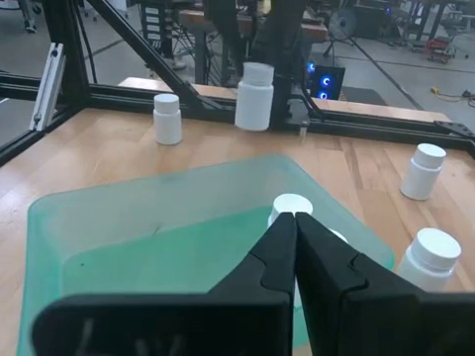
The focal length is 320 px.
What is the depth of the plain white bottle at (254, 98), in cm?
34.4
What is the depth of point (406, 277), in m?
0.288
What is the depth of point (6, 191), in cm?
37.4
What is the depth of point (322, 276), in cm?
7.7
